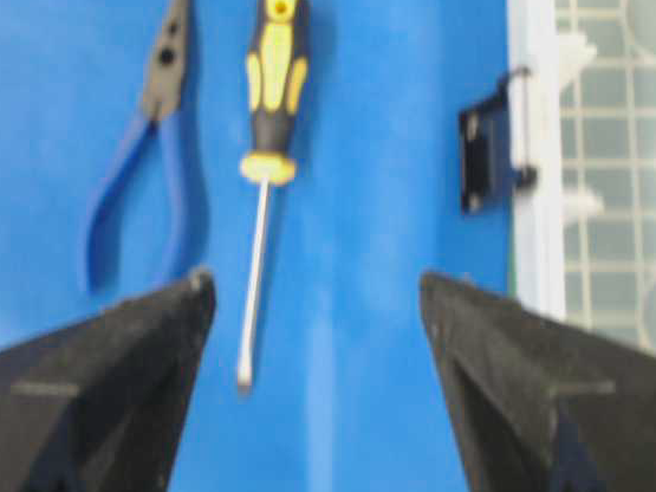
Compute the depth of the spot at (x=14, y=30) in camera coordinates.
35.9 centimetres
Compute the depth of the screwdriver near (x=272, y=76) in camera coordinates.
32.7 centimetres
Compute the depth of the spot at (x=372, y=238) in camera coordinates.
33.7 centimetres
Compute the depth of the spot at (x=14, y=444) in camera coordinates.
7.9 centimetres
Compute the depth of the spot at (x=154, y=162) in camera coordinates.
34.7 centimetres
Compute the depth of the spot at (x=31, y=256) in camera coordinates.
34.3 centimetres
